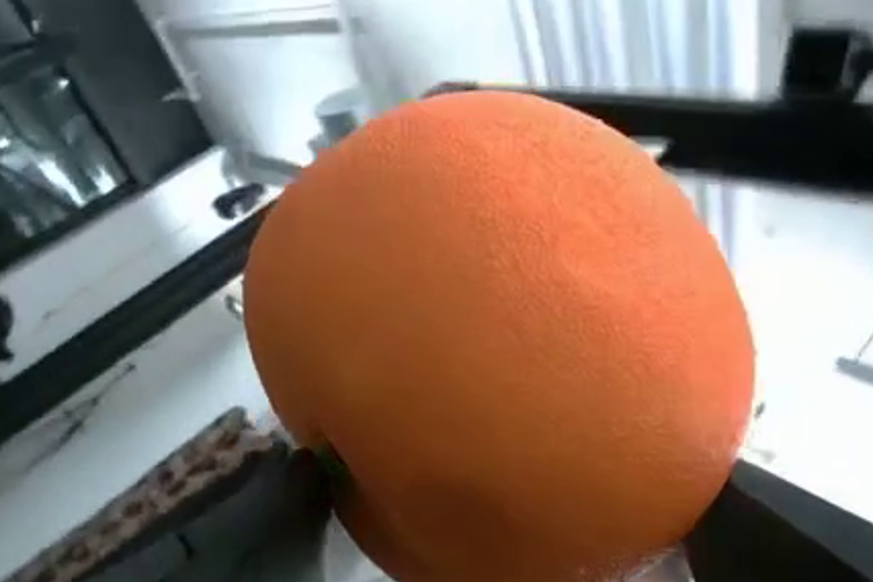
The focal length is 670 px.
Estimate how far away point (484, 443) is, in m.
0.085
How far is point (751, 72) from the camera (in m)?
1.463
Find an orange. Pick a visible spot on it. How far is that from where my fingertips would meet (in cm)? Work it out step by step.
Where the fingertips would meet: pixel (499, 479), depth ≈ 11.0 cm
Orange: pixel (492, 339), depth ≈ 8.4 cm
Forward = object depth − fingertip depth = 8.4 − 11.0 = -2.6 cm
Right of the fingertips ≈ -0.3 cm
Down from the fingertips ≈ -2.2 cm
Straight-line distance = √(forward² + right² + down²) = √((-2.6)² + (-0.3)² + (-2.2)²) = 3.4 cm
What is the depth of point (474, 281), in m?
0.084
